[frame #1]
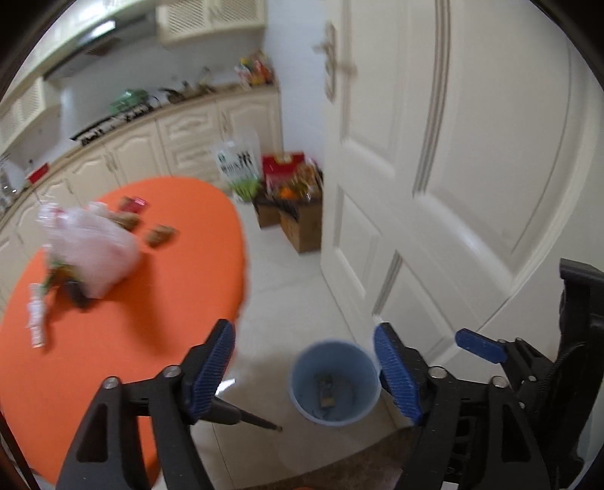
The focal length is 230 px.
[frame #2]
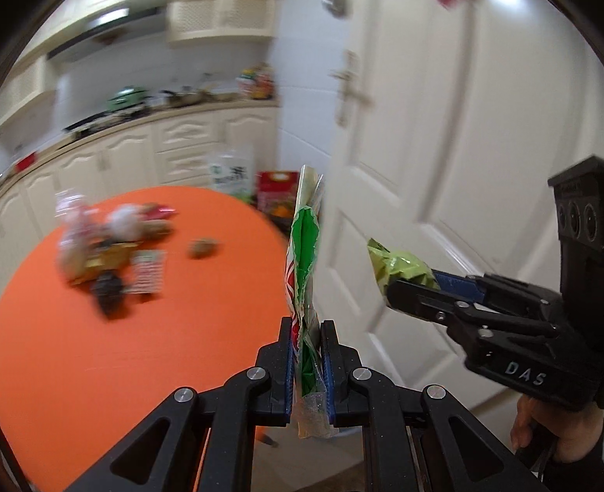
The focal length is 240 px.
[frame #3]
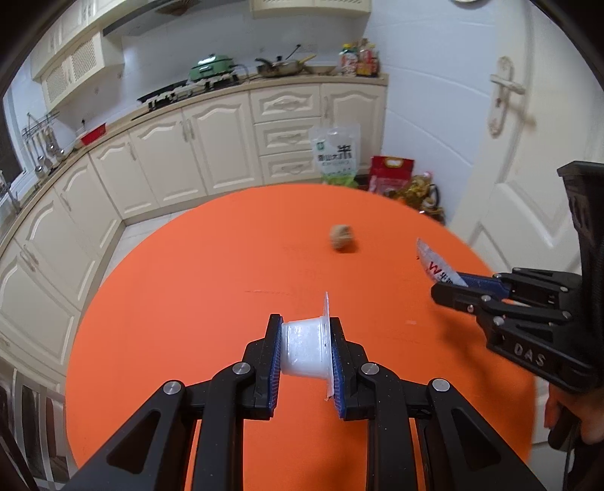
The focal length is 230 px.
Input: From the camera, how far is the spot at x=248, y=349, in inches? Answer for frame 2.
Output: roughly 8.3 inches
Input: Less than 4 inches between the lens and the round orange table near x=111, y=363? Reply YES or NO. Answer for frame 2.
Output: NO
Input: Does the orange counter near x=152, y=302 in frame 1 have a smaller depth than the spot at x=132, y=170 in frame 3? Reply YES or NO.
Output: YES
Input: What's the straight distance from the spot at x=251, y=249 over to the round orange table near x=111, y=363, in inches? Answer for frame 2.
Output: roughly 8.9 inches
